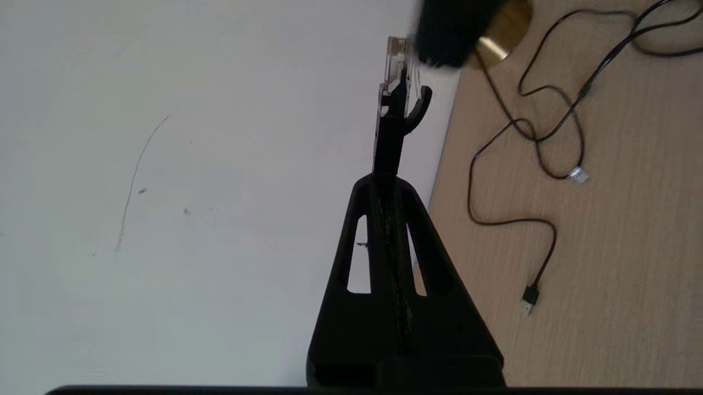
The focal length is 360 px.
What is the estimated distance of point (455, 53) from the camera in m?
0.098

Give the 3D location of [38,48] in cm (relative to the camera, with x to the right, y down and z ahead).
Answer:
(-28.4, -14.2, 33.3)

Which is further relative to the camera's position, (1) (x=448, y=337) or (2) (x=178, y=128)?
(2) (x=178, y=128)

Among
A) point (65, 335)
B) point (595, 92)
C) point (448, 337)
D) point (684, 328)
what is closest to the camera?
point (448, 337)

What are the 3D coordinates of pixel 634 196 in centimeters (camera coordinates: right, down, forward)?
(26.7, -0.7, 33.4)

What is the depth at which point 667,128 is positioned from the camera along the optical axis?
1.079ft

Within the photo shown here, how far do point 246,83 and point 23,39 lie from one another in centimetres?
19.9

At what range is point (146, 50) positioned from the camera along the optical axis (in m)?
0.375

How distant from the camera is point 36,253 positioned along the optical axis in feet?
1.082

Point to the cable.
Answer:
(397, 94)

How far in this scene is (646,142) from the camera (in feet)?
1.112

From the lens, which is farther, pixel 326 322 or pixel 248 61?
pixel 248 61

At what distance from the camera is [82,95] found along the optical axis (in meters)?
0.347

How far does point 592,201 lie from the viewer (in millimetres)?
364

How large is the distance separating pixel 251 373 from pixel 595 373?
0.355m

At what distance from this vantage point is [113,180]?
35.8 cm

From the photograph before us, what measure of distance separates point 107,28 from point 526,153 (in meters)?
0.483

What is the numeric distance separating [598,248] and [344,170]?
11.75 inches
